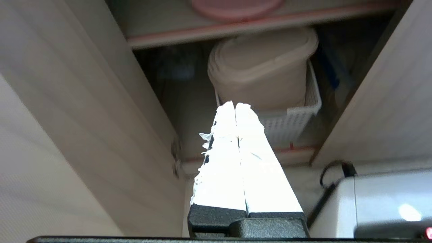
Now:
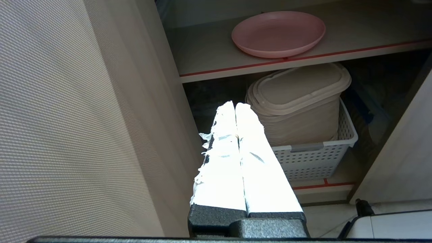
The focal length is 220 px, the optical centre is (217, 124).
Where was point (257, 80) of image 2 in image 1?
[218, 44]
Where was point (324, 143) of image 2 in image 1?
[287, 110]
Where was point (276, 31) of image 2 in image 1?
out of view
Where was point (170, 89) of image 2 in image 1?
[110, 58]
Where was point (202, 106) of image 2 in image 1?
[172, 69]
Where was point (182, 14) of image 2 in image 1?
out of view
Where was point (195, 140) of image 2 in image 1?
[152, 110]
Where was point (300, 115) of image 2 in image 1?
[264, 82]
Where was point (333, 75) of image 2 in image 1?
[300, 37]
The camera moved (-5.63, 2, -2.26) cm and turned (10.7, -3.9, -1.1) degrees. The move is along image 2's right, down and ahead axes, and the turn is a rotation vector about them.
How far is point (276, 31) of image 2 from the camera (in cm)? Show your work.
In image 1: out of view, so can't triangulate
Depth by eye: about 51.5 cm
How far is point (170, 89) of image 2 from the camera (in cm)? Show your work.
In image 1: (110, 58)
Lens distortion: small
With the camera's turn undone = (110, 58) rotated by (-10.7, 3.9, 1.1) degrees = (132, 100)
Disparity in x = 132 - 170 = -38 px
Pixels from centre = 132 - 217 = -85 px
Depth = (focal length * move right - pixels from centre * move ahead) / disparity = (220 * (-5.63) - (-85) * (-2.26)) / (-38) = (-1238.6 - 192.1) / (-38) = -1430.7 / (-38) = 37.6 cm
